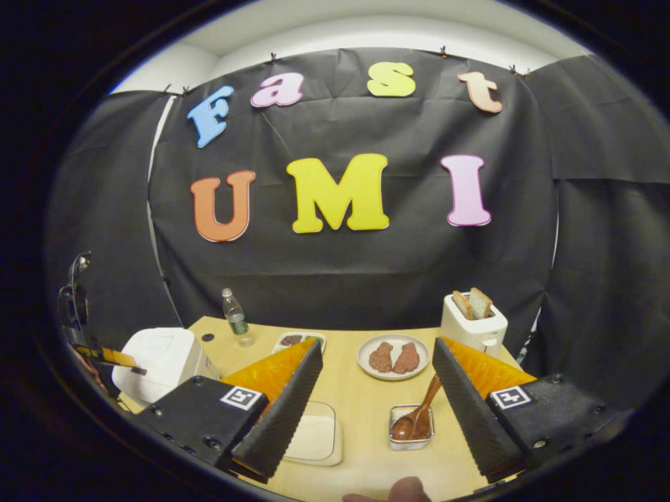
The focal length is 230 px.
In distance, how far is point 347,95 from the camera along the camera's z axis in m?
0.719

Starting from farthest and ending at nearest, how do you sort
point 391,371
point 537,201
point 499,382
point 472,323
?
point 537,201
point 391,371
point 472,323
point 499,382

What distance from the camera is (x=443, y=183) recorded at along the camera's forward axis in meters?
0.724

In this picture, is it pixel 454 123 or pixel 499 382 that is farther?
pixel 454 123

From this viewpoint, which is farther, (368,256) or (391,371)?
(368,256)

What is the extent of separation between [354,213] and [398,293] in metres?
0.374

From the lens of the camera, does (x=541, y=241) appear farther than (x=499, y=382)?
Yes

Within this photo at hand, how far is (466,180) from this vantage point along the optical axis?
2.303 feet

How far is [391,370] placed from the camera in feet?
1.631

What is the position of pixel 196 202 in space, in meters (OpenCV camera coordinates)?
(-0.629, -0.241, 0.844)

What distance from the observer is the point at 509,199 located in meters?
0.670

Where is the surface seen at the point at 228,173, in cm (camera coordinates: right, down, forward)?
(-46.1, -36.4, 82.0)

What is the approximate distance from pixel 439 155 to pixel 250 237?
2.665ft

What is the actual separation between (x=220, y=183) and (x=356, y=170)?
1.881 feet

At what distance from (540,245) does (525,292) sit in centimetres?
24.9

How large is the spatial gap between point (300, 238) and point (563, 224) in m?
1.104

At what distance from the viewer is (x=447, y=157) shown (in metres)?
0.702

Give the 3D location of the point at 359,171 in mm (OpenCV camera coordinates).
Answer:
(78, -326, 769)

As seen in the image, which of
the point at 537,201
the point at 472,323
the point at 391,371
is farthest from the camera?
the point at 537,201

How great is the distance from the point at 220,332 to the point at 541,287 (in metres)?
1.382

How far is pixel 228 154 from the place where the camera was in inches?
31.70

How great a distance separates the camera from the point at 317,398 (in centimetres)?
43.4

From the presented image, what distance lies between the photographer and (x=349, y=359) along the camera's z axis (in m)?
0.581
